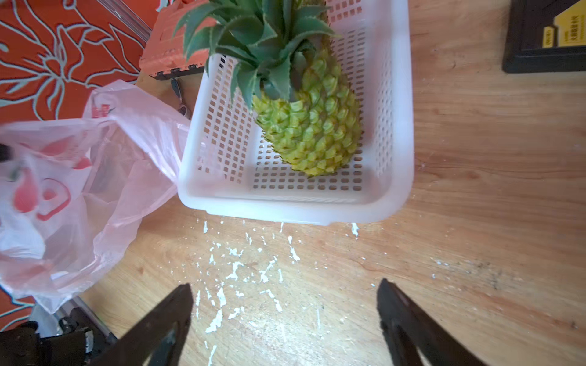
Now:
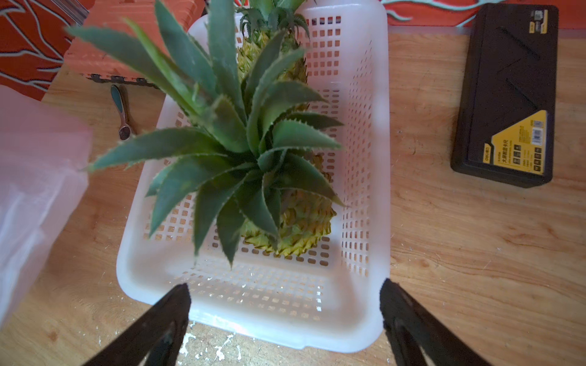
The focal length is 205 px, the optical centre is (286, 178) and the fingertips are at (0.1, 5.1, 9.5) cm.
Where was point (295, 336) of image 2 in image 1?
[321, 215]
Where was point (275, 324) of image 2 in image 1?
[303, 208]
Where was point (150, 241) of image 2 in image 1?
[202, 173]
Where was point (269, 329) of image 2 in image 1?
[298, 213]
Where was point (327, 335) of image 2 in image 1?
[350, 211]
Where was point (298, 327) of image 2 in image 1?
[323, 210]
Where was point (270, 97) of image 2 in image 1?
out of view
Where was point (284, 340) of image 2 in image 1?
[312, 220]
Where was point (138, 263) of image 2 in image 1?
[194, 185]
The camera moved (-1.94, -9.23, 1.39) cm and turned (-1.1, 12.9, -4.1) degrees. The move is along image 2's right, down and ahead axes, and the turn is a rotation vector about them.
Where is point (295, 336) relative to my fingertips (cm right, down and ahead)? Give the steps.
Match in image 1: (321, 215)
Lens distortion: small
Without the rotation = (321, 215) rotated by (1.1, -12.9, 4.1) degrees = (272, 211)
Disparity in y = 211 - 336 = -125 px
Pixels from centre = 211 - 178 = 33 px
Depth = (focal length · move down - pixels from centre · move ahead) / disparity = (205 · (-9.23) - 33 · 1.39) / (-125) = (-1892.15 - 45.87) / (-125) = -1938.02 / (-125) = 15.5 cm
Right of the camera ≈ 0.7 cm
Down from the camera ≈ 11.2 cm
From the fingertips = (right, down, depth) - fingertips = (0.7, 11.2, 15.5) - (0.1, 5.1, 9.5) = (0.6, 6.1, 6.0) cm
Is that point where the fingertips would close? no
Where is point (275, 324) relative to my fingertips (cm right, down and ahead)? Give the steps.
Match in image 1: (303, 208)
Lens distortion: small
Without the rotation = (303, 208) rotated by (1.1, -12.9, 4.1) degrees = (255, 204)
Disparity in y = 204 - 324 = -120 px
Pixels from centre = 204 - 178 = 26 px
Depth = (focal length · move down - pixels from centre · move ahead) / disparity = (205 · (-9.23) - 26 · 1.39) / (-120) = (-1892.15 - 36.14) / (-120) = -1928.29 / (-120) = 16.1 cm
Right of the camera ≈ -0.9 cm
Down from the camera ≈ 10.7 cm
From the fingertips = (right, down, depth) - fingertips = (-0.9, 10.7, 16.1) - (0.1, 5.1, 9.5) = (-1.0, 5.6, 6.6) cm
Is that point where the fingertips would close? no
